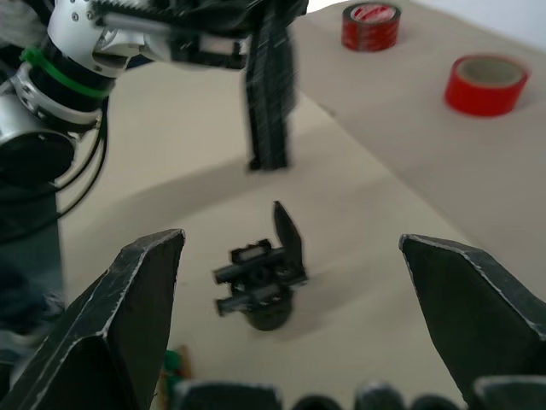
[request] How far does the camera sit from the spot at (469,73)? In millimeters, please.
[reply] 461 millimeters
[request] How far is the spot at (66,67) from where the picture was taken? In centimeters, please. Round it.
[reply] 25 centimeters
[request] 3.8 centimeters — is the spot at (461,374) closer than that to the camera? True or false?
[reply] false
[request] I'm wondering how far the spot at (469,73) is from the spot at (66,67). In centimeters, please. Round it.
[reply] 48 centimeters
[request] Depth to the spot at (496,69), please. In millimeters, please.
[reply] 455 millimeters
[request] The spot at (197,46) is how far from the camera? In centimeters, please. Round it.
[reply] 18 centimeters
